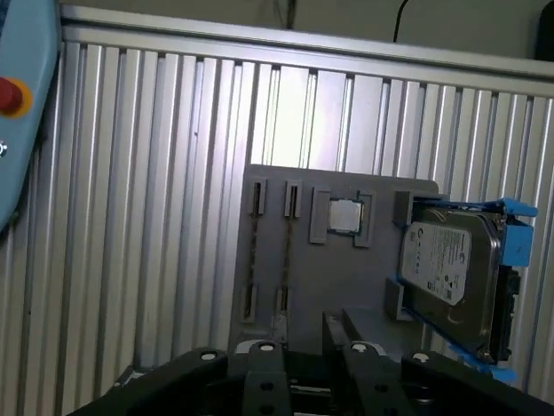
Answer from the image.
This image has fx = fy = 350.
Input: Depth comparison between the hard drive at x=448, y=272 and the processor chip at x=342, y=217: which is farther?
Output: processor chip
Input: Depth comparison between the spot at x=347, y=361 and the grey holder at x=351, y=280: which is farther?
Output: grey holder at x=351, y=280
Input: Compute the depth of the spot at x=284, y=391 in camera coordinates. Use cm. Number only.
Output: 8.6
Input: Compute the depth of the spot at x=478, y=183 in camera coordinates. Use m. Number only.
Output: 0.376
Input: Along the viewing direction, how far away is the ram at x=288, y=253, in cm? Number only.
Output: 36.2
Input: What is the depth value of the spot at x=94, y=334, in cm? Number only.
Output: 37.2
